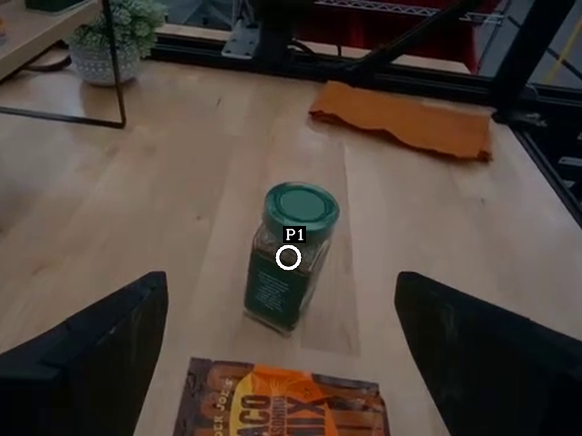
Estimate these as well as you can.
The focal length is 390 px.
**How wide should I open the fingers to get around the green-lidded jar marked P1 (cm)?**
4.4 cm

